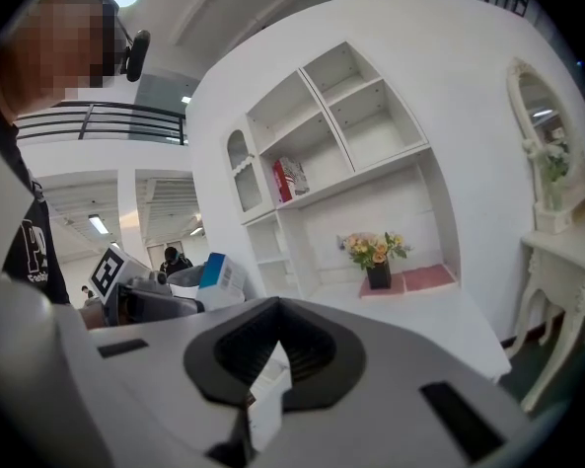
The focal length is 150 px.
Distance of the spot at pixel (252, 293) from the lens (cm)? Tell me briefly.
Answer: 138 cm, roughly.
Distance of the spot at pixel (289, 138) from the lens (cm)? Tell me briefly.
Answer: 67 cm, roughly.
Distance of the spot at pixel (342, 256) from the lens (cm)? Tell me briefly.
Answer: 84 cm, roughly.
Distance of the spot at pixel (256, 132) from the lens (cm)? Tell me briefly.
Answer: 77 cm, roughly.
Distance of the spot at pixel (288, 98) from the lens (cm)? Tell me briefly.
Answer: 70 cm, roughly.
Distance of the spot at pixel (152, 156) from the lens (cm)? Tell me briefly.
Answer: 128 cm, roughly.
What's the depth to the spot at pixel (167, 153) (cm)? Tell me briefly.
Answer: Maybe 144 cm.
